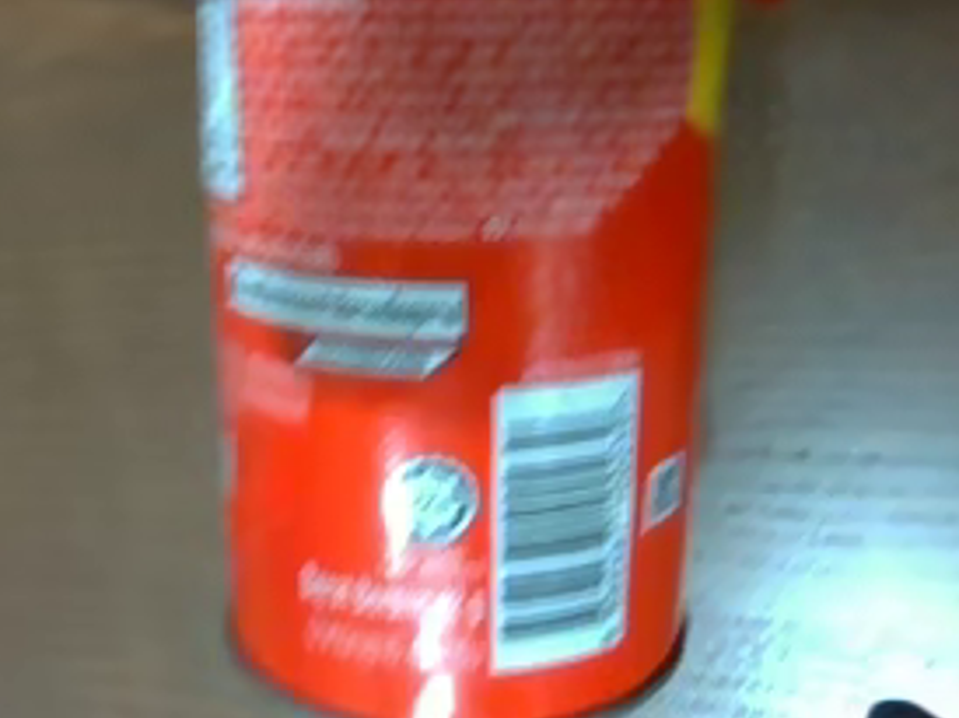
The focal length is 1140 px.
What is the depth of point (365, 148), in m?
0.119
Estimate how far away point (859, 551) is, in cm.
18.4
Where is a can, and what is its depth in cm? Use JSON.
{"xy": [463, 26], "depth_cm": 11.4}
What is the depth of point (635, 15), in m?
0.116
